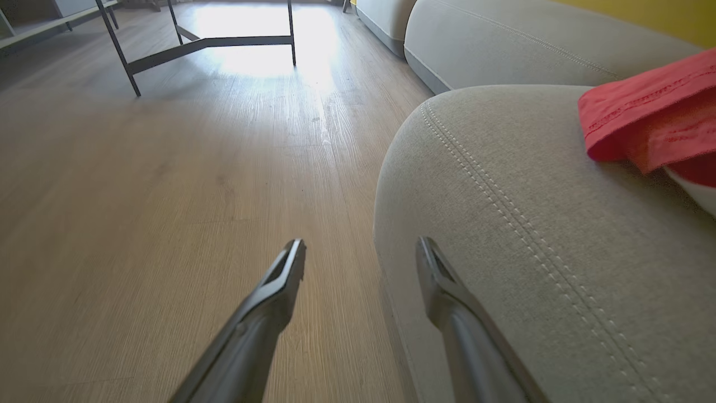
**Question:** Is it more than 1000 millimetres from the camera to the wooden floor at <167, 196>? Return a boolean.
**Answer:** false

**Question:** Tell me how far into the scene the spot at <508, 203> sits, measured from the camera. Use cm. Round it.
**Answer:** 17

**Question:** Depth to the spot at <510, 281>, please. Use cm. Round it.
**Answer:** 15

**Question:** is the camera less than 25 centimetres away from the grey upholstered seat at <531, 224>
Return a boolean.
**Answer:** true

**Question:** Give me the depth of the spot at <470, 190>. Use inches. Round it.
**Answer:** 8

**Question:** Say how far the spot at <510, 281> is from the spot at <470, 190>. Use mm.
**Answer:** 66

